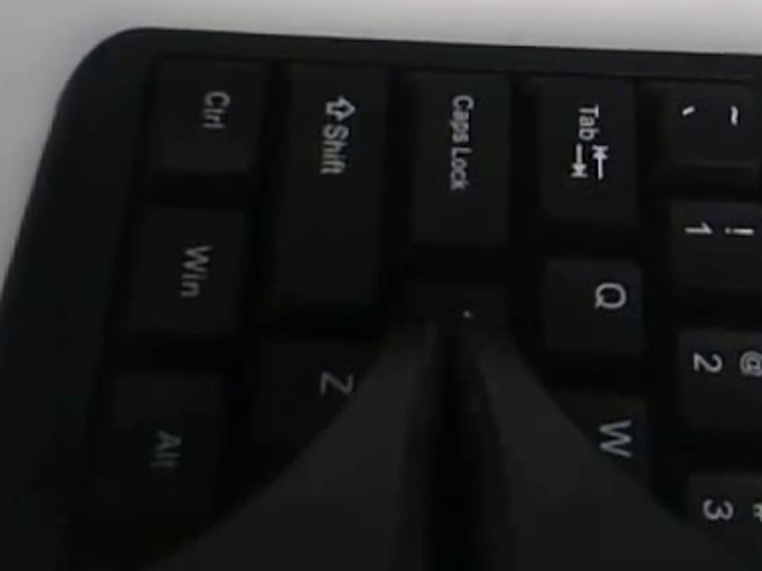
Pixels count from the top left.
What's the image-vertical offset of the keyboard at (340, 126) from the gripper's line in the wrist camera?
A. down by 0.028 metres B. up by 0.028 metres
B
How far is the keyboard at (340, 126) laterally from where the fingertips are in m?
Left by 0.015 metres.
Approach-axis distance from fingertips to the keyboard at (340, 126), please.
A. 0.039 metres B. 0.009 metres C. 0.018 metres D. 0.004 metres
A
